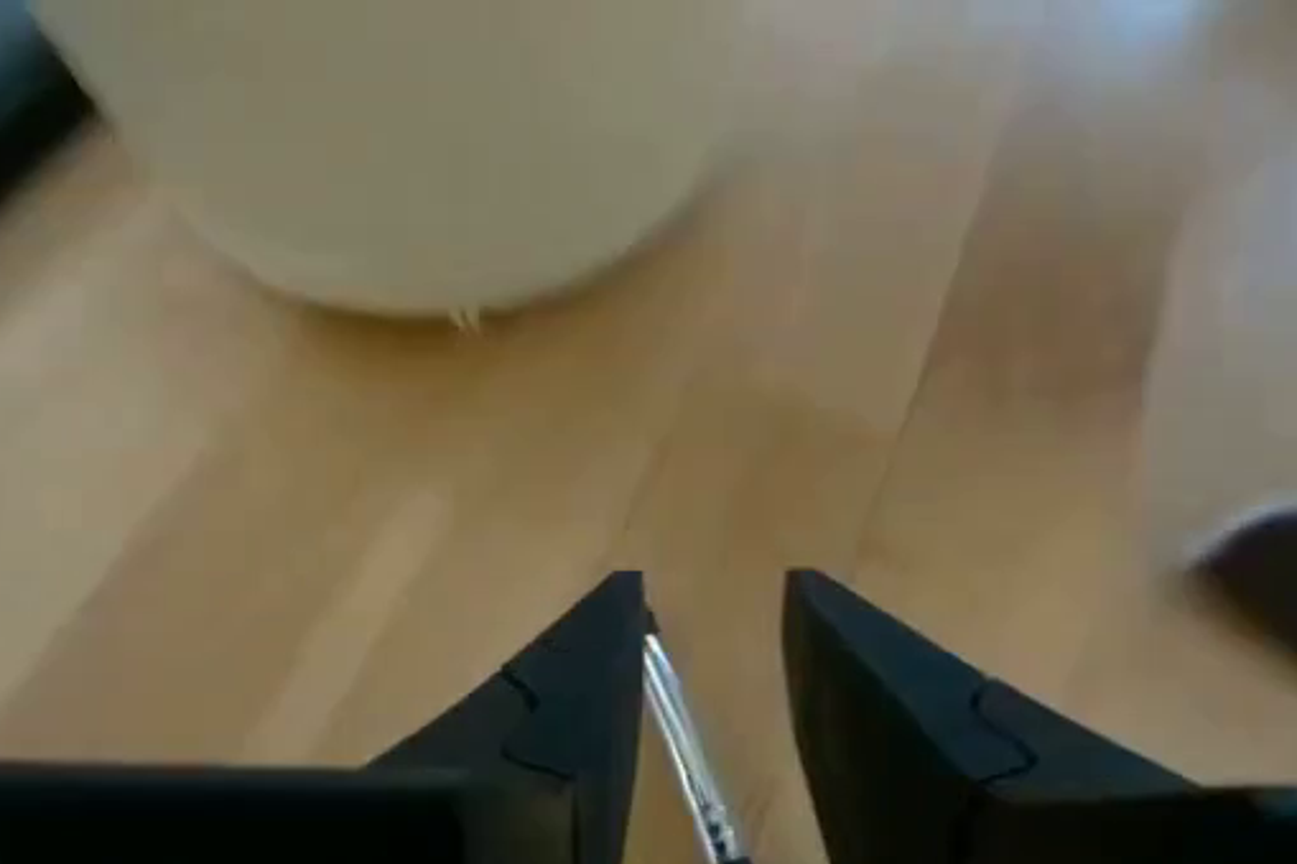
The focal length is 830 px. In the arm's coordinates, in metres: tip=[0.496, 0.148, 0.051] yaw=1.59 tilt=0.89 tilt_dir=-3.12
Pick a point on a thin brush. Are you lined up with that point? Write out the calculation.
Thin brush: at (689, 760)
Where the gripper would land if it went straight down: (677, 706)
Error right in the picture ≈ 0.002 m
Error up in the picture ≈ -0.010 m
Picture right, in the arm's axes = (cos(yaw), sin(yaw)) = (cos(1.59), sin(1.59)) = (-0.019, 1.000)
Picture up, in the arm's axes = (-sin(yaw), cos(yaw)) = (-1.000, -0.019)
Move = error right × picture right + error up × picture up = 0.002 × (-0.019, 1.000) + (-0.010) × (-1.000, -0.019) = (0.010, 0.002) m
Target = tip + move = (0.496, 0.148) + (0.010, 0.002) = (0.506, 0.150) m
Distance to move = √(0.010² + 0.002²) = 0.010 m
Lined up (within 0.02 m)? 0.010 < 0.02, so yes
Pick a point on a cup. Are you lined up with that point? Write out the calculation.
Cup: at (434, 154)
Where the gripper would land if it went straight down: (677, 706)
Error right in the picture ≈ -0.042 m
Error up in the picture ≈ 0.084 m
Picture right, in the arm's axes = (cos(yaw), sin(yaw)) = (cos(1.59), sin(1.59)) = (-0.019, 1.000)
Picture up, in the arm's axes = (-sin(yaw), cos(yaw)) = (-1.000, -0.019)
Move = error right × picture right + error up × picture up = -0.042 × (-0.019, 1.000) + 0.084 × (-1.000, -0.019) = (-0.083, -0.044) m
Target = tip + move = (0.496, 0.148) + (-0.083, -0.044) = (0.413, 0.104) m
Distance to move = √((-0.083)² + (-0.044)²) = 0.094 m
Lined up (within 0.02 m)? 0.094 ≥ 0.02, so no
